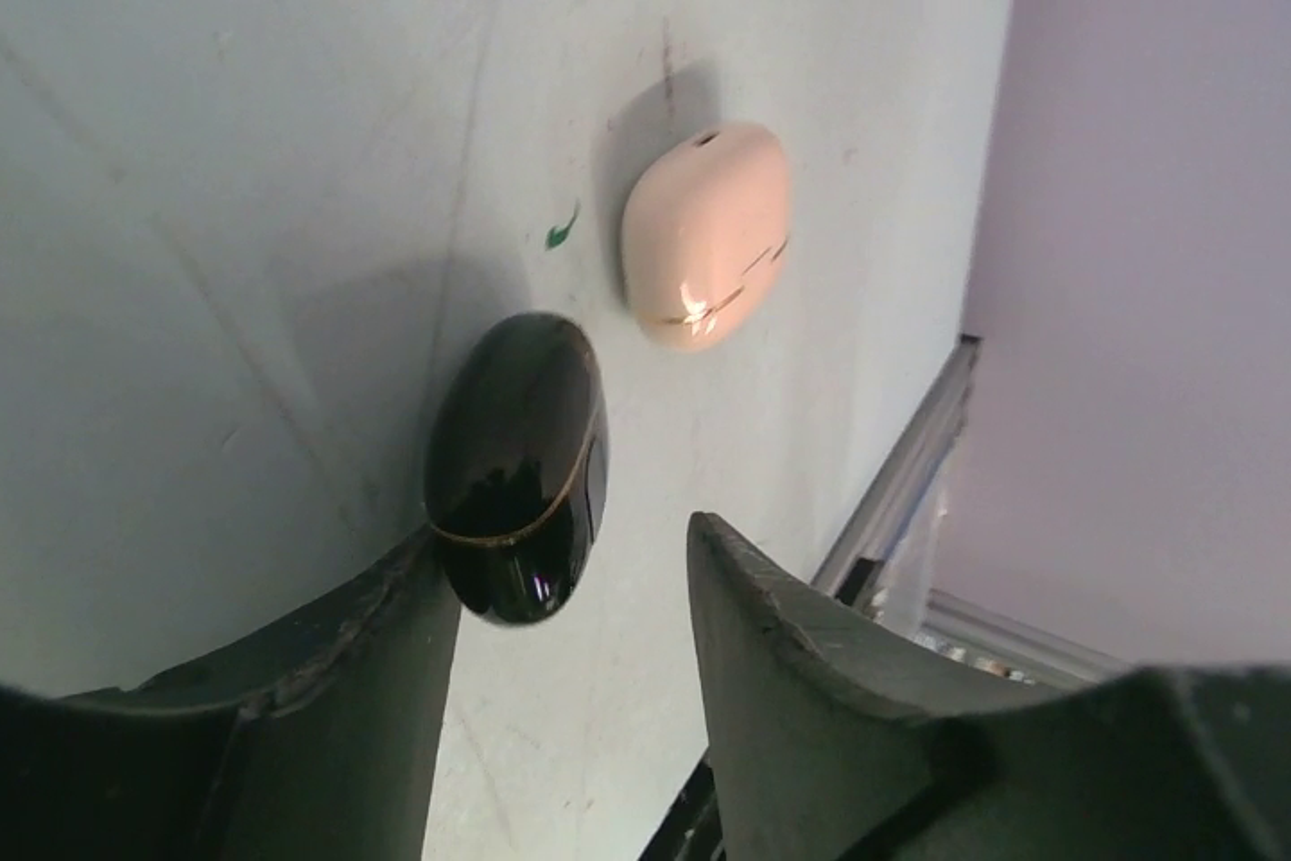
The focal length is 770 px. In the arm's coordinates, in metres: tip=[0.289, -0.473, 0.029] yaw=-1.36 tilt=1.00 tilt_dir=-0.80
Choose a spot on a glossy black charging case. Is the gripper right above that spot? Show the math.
Glossy black charging case: pixel (519, 467)
Where the gripper would land: (489, 496)
Error right in the image: about -0.021 m (measured in the arm's xy plane; from this camera angle, the point appears right of the landing spot)
Error up in the image: about 0.024 m
Image right, in the arm's axes = (cos(yaw), sin(yaw)) = (cos(-1.36), sin(-1.36)) = (0.209, -0.978)
Image up, in the arm's axes = (-sin(yaw), cos(yaw)) = (0.978, 0.209)
Move = error right * image right + error up * image up = -0.021 * (0.209, -0.978) + 0.024 * (0.978, 0.209) = (0.019, 0.026) m
Goal = tip + move = (0.289, -0.473) + (0.019, 0.026) = (0.308, -0.447) m
Length of the move = sqrt(0.019^2 + 0.026^2) = 0.032 m
Lined up (within 0.02 m)? 0.032 >= 0.02, so no
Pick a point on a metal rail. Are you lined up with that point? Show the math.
Metal rail: pixel (901, 485)
Where the gripper would land: (489, 496)
Error right in the image: about 0.368 m
Error up in the image: about -0.151 m
Image right, in the arm's axes = (cos(yaw), sin(yaw)) = (cos(-1.36), sin(-1.36)) = (0.209, -0.978)
Image up, in the arm's axes = (-sin(yaw), cos(yaw)) = (0.978, 0.209)
Move = error right * image right + error up * image up = 0.368 * (0.209, -0.978) + (-0.151) * (0.978, 0.209) = (-0.071, -0.391) m
Goal = tip + move = (0.289, -0.473) + (-0.071, -0.391) = (0.218, -0.864) m
Length of the move = sqrt((-0.071)^2 + (-0.391)^2) = 0.397 m
Lined up (within 0.02 m)? 0.397 >= 0.02, so no
